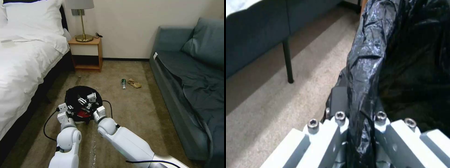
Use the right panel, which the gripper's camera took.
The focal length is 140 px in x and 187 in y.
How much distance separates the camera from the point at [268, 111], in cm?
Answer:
The depth is 55.1 cm.
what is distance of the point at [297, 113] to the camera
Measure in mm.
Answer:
Somewhere near 557 mm.
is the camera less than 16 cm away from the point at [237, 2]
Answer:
no
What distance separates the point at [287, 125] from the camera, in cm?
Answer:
I'd estimate 51.9 cm.
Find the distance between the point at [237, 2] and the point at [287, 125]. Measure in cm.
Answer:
approx 34.3 cm
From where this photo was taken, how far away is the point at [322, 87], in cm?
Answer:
It's 65.7 cm away.
